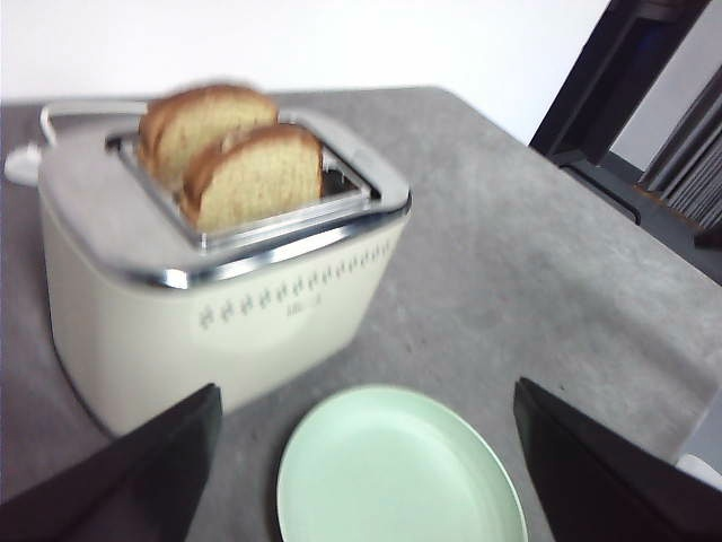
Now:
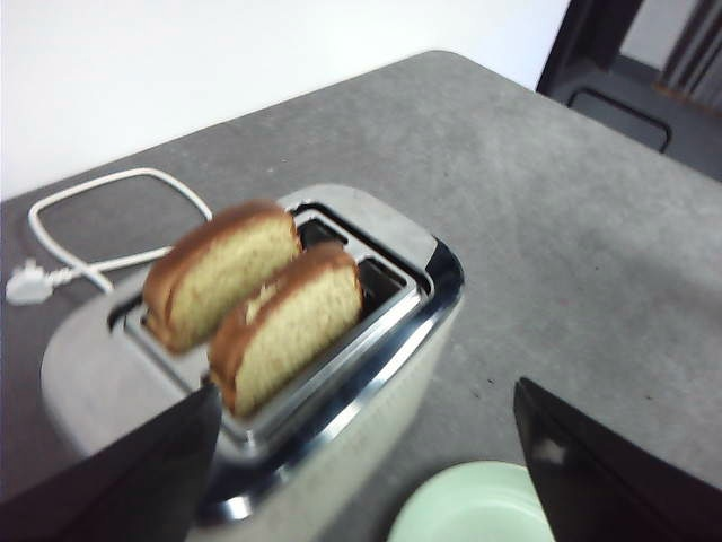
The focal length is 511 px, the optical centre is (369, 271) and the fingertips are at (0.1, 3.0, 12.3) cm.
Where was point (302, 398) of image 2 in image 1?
[254, 230]
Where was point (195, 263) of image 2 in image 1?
[189, 103]
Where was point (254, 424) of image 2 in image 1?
[209, 233]
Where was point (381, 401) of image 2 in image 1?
[319, 266]
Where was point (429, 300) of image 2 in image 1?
[377, 211]
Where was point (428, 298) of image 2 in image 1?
[376, 209]
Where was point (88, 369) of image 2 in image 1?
[82, 166]
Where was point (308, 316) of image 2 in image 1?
[272, 177]
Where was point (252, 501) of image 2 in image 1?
[189, 279]
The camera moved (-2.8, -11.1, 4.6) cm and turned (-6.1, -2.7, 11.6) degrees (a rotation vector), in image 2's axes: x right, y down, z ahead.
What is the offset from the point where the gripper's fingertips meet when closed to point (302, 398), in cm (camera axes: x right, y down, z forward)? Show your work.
In image 1: (254, 230)
Lens distortion: small
Without the rotation = (254, 230) rotated by (6.1, 2.7, -11.6) degrees = (266, 197)
Shift in y = 197 − 398 = -201 px
Pixels from centre = 197 − 271 = -74 px
Depth = (focal length × move down − pixels from centre × move ahead) / shift = (511 × (-11.1) − (-74) × 4.6) / (-201) = (-5672.1 − (-340.4)) / (-201) = -5331.7 / (-201) = 26.5 cm
Right of the camera = (x − centre x) × depth / focal length = (302 − 369) × 26.5 / 511 = -3.5 cm
Down from the camera = (y − centre y) × depth / focal length = (398 − 271) × 26.5 / 511 = 6.6 cm
Offset = (right, down, depth) − fingertips = (-3.5, 6.6, 26.5) − (0.1, 3.0, 12.3) = (-3.6, 3.6, 14.2) cm
Between the fingers? no
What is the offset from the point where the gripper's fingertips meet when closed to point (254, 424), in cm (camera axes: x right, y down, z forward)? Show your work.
In image 1: (209, 233)
Lens distortion: small
Without the rotation = (209, 233) rotated by (6.1, 2.7, -11.6) degrees = (224, 210)
Shift in y = 210 − 424 = -214 px
Pixels from centre = 210 − 271 = -61 px
Depth = (focal length × move down − pixels from centre × move ahead) / shift = (511 × (-11.1) − (-61) × 4.6) / (-214) = (-5672.1 − (-280.6)) / (-214) = -5391.5 / (-214) = 25.2 cm
Right of the camera = (x − centre x) × depth / focal length = (254 − 369) × 25.2 / 511 = -5.7 cm
Down from the camera = (y − centre y) × depth / focal length = (424 − 271) × 25.2 / 511 = 7.5 cm
Offset = (right, down, depth) − fingertips = (-5.7, 7.5, 25.2) − (0.1, 3.0, 12.3) = (-5.8, 4.5, 12.9) cm
Between the fingers? no
